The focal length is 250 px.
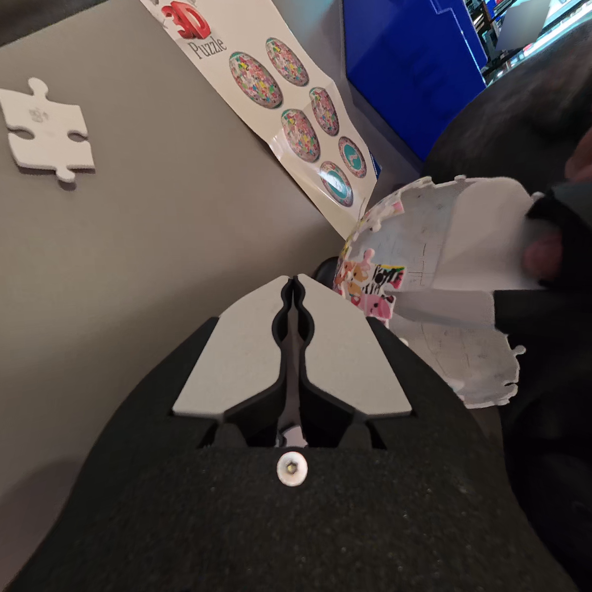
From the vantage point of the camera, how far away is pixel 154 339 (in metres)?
0.110

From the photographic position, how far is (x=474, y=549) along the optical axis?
0.130ft

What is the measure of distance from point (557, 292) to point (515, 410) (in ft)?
1.367

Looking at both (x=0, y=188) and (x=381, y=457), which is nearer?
(x=381, y=457)

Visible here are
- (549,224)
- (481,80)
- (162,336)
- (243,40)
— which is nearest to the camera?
(549,224)

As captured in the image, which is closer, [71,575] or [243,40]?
[71,575]

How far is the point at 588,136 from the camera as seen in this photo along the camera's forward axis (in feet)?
0.301

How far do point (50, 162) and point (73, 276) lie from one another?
46mm

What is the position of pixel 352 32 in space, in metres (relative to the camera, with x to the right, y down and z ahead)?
(0.069, -0.320, 0.302)

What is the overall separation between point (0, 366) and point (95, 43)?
0.502 ft

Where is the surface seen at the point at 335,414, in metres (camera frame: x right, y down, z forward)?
(0.011, 0.032, 0.067)

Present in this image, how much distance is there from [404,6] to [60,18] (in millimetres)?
281

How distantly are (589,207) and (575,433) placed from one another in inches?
16.53

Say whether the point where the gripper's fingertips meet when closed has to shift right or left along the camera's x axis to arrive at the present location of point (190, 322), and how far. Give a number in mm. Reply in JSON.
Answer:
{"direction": "left", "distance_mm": 50}

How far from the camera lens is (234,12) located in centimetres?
19.5

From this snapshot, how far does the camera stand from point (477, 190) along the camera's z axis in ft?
0.327

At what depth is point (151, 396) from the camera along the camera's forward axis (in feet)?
0.219

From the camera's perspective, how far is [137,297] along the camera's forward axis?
0.110 meters

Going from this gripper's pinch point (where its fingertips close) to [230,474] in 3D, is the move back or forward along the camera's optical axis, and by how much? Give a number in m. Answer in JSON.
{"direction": "back", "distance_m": 0.095}

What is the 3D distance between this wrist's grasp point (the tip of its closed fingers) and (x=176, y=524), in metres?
0.114

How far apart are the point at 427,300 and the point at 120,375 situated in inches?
5.14

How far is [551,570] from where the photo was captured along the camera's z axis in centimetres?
4.1

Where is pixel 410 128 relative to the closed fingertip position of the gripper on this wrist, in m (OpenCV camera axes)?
(0.160, -0.224, 0.202)

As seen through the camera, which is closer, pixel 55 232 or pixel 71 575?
pixel 71 575

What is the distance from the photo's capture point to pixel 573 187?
7.4cm

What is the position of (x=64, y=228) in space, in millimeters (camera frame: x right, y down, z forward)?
(-92, -27, 99)

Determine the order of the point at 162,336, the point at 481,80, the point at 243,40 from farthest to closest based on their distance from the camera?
the point at 481,80 → the point at 243,40 → the point at 162,336
